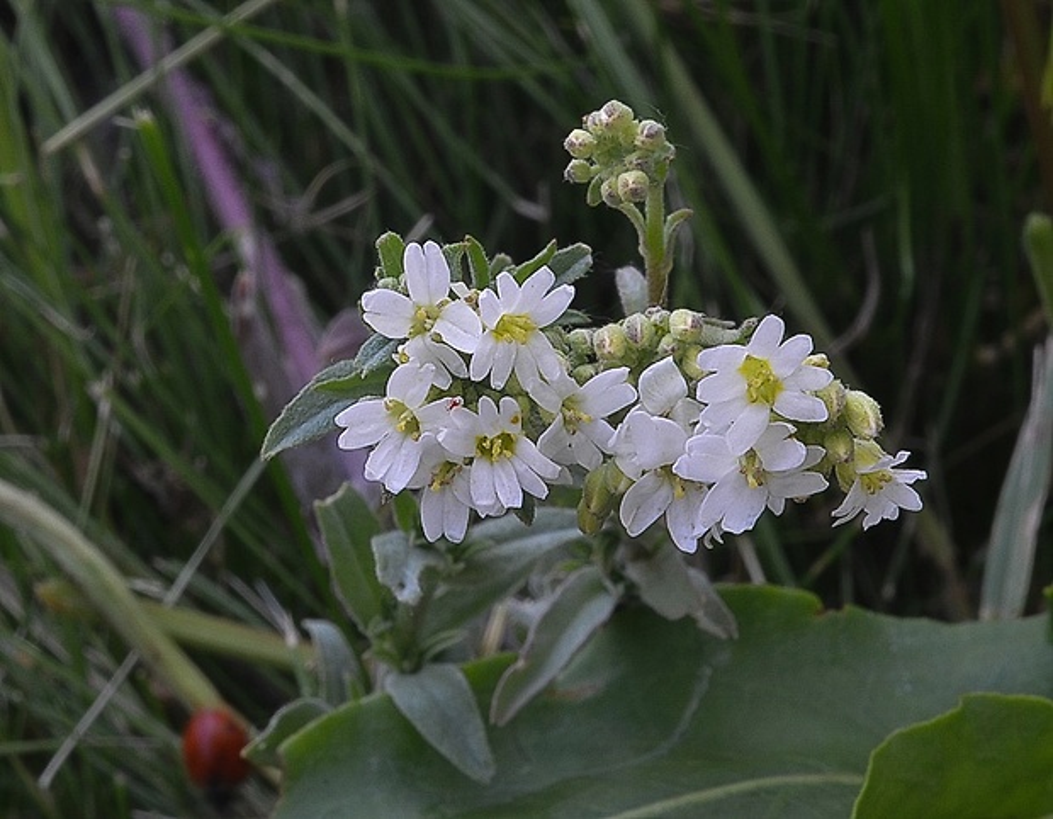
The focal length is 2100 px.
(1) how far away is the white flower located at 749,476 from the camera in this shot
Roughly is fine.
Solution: Around 14 cm.
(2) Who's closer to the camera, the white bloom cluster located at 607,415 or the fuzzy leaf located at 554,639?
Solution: Should be the white bloom cluster.
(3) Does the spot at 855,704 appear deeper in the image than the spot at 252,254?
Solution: no
